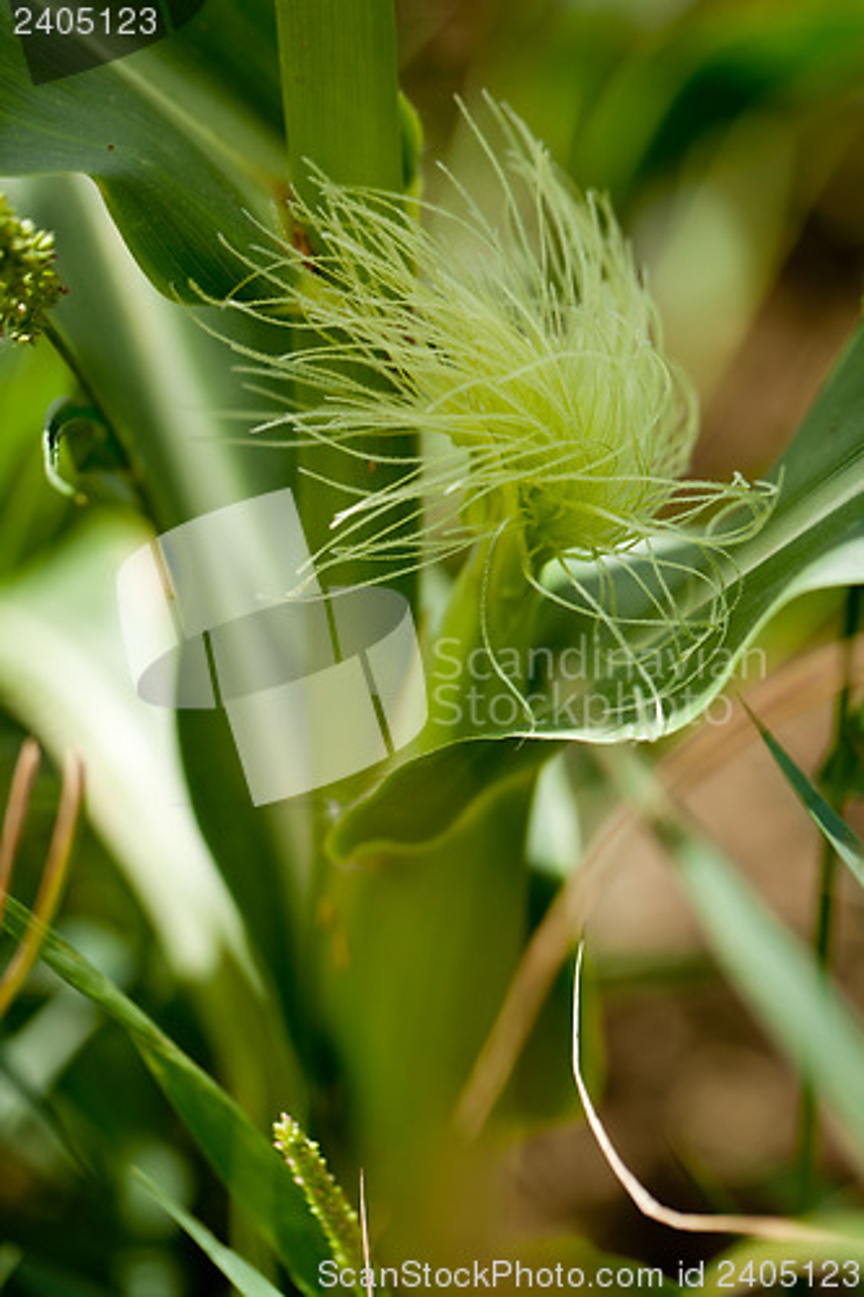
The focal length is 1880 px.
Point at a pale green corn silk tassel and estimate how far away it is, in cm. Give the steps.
Pixel: (502, 392)
Opposite edges: (320, 180), (720, 631)
Apparent span = √((720 − 320)² + (631 − 180)²) = 603 px
Real span ≈ 13.0 cm
Distance = focal length × real span ÷ apparent span = 1880 × 13.0 ÷ 603 = 40.5 cm
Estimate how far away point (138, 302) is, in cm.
46.8
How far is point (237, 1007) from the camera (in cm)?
46.1
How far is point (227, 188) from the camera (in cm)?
40.4
